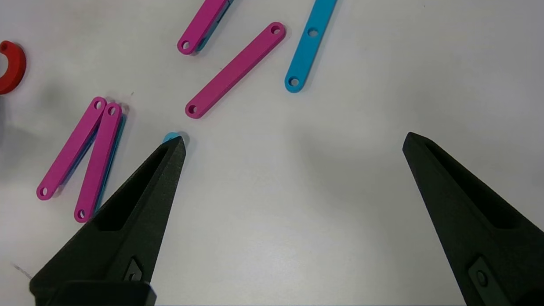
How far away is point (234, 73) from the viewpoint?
0.917 ft

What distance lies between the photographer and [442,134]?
0.777ft

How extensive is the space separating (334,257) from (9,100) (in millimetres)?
424

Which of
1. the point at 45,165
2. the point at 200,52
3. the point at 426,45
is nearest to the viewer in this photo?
the point at 426,45

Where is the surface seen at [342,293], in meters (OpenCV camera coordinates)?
(0.058, 0.117, 0.235)

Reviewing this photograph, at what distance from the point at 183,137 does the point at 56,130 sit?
16.6 cm

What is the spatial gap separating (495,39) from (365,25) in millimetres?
107

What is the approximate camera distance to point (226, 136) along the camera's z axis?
0.917ft

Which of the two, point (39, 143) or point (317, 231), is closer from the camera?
point (317, 231)

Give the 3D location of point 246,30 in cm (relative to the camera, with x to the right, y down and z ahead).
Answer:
(-2.6, -12.5, 29.2)

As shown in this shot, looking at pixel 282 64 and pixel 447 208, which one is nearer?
pixel 447 208

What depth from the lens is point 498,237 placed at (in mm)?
71

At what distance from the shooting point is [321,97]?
0.264 meters

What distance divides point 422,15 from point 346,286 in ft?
0.807

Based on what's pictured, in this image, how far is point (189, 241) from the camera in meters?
0.272

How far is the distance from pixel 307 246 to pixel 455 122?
6.40 inches

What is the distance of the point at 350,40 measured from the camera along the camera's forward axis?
0.873 feet

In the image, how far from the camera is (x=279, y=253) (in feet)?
0.826

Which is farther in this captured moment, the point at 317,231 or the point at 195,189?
the point at 195,189

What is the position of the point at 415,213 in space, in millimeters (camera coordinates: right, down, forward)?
(118, 49, 232)

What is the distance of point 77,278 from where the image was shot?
0.065 meters

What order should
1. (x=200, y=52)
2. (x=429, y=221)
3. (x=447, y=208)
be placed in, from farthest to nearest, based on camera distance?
(x=200, y=52) > (x=429, y=221) > (x=447, y=208)

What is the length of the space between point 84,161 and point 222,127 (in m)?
0.166
